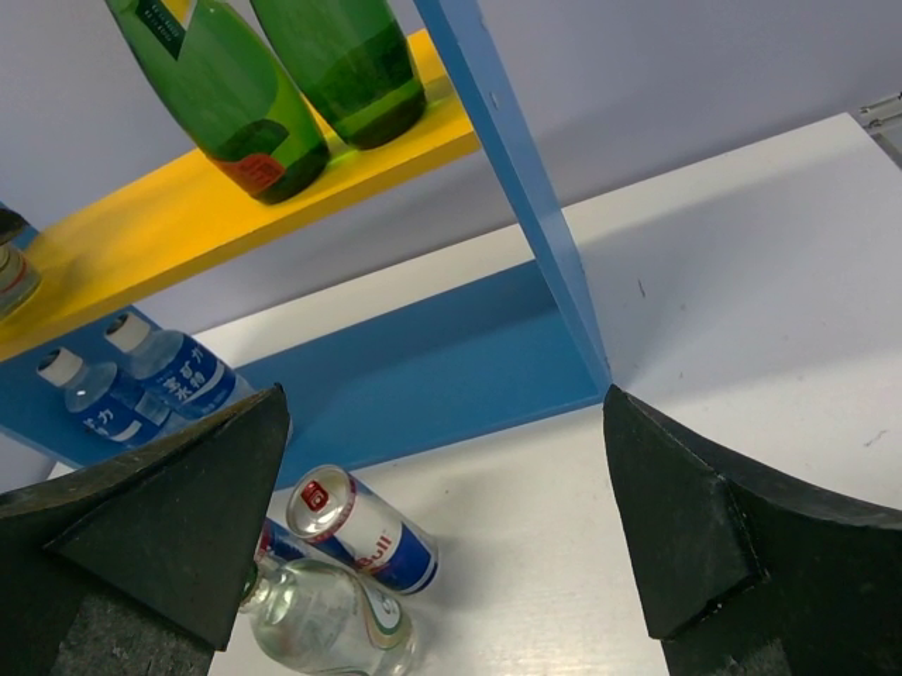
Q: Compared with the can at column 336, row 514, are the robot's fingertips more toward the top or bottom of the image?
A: top
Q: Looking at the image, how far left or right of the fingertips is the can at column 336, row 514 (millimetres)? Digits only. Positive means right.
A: -77
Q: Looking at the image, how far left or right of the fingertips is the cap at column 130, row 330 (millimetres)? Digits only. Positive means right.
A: -284
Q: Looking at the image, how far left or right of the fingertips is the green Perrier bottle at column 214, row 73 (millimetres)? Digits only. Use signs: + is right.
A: -125
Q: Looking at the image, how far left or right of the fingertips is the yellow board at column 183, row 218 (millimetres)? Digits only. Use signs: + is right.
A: -201
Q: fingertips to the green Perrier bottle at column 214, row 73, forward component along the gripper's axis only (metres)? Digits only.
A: 0.206
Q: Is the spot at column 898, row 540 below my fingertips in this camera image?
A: yes
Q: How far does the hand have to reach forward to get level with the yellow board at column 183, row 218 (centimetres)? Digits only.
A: 24.2
